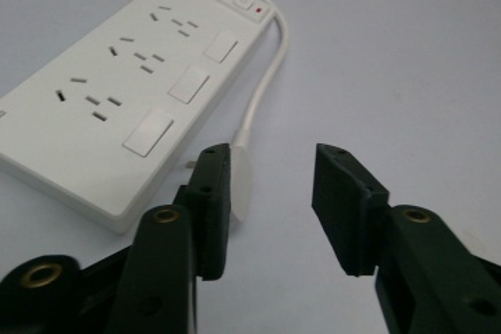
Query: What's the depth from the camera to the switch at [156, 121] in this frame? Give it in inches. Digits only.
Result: 6.7
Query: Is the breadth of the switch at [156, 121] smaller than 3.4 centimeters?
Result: yes
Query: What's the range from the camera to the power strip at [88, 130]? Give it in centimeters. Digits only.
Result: 15.7
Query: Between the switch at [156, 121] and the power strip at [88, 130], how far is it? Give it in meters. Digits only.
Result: 0.035
